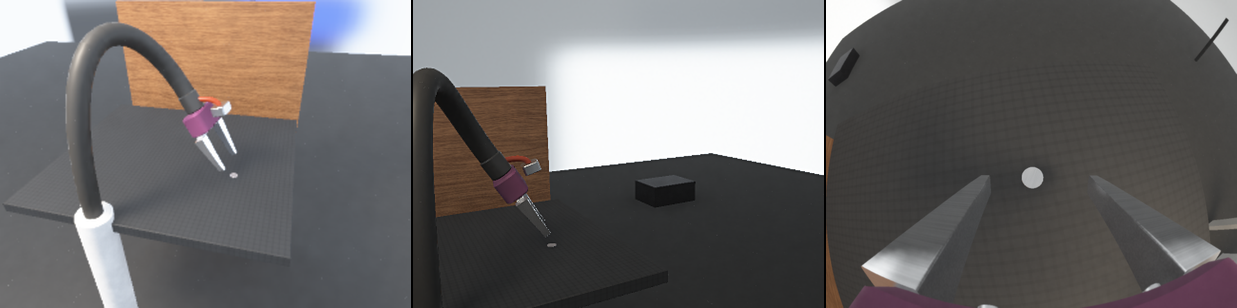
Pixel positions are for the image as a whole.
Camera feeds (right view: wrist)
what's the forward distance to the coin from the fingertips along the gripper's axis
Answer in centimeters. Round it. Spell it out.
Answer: Five centimetres
